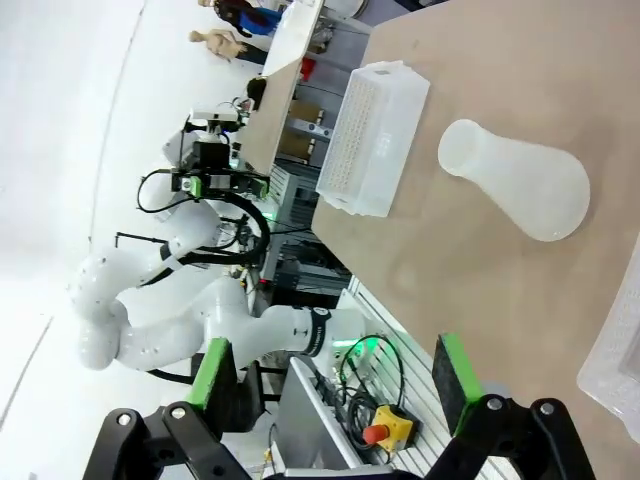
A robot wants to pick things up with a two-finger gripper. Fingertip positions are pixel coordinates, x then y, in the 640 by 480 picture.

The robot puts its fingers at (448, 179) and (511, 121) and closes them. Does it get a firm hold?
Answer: Yes

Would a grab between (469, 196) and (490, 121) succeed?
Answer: Yes

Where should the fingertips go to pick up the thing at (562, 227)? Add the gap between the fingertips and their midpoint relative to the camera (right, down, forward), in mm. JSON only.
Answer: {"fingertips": [[450, 181], [514, 132]], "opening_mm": 82, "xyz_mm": [139, -76, 288]}

